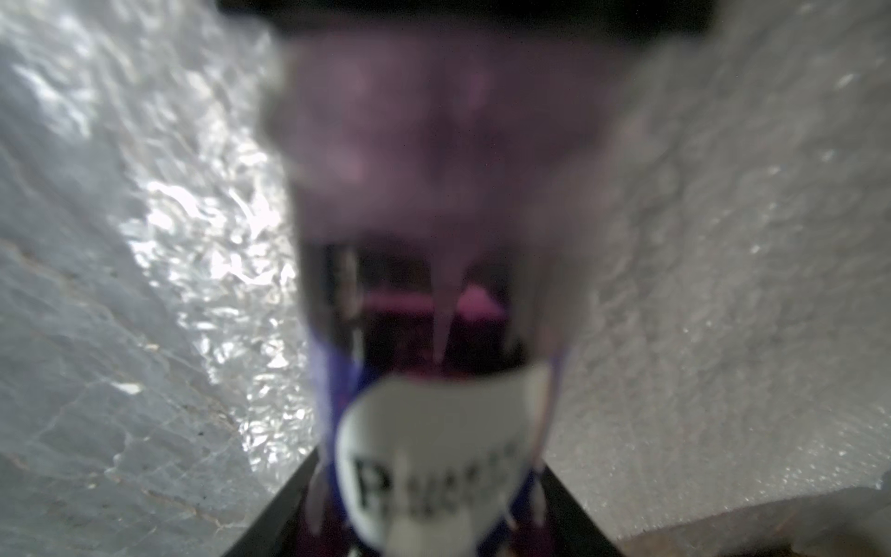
### In this picture, the bubble wrap located at column 725, row 407 is left of the gripper or right?
right

### Compute the distance along the gripper's forward axis from the finger tips to the bubble wrap located at column 725, row 407. Answer in cm.
4.0 centimetres

